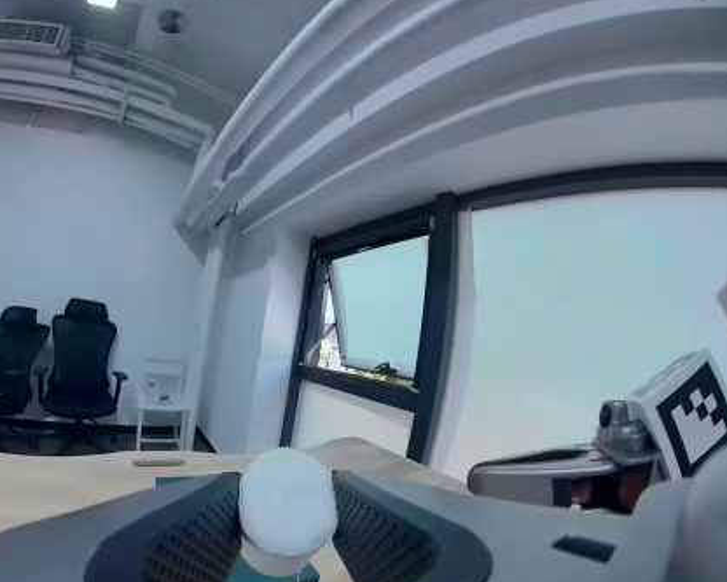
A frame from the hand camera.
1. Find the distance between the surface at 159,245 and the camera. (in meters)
The camera is 1.968 m from the surface at 159,245.
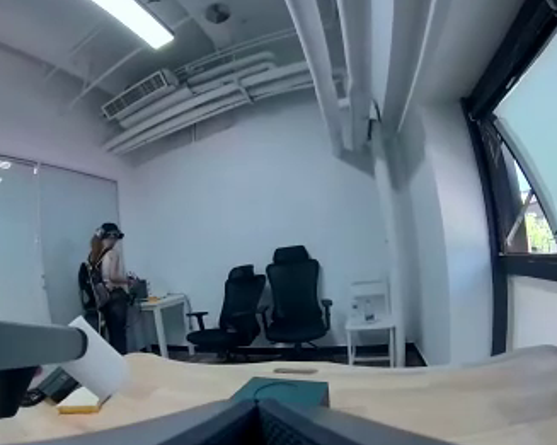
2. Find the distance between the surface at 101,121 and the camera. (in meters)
The camera is 3.018 m from the surface at 101,121.
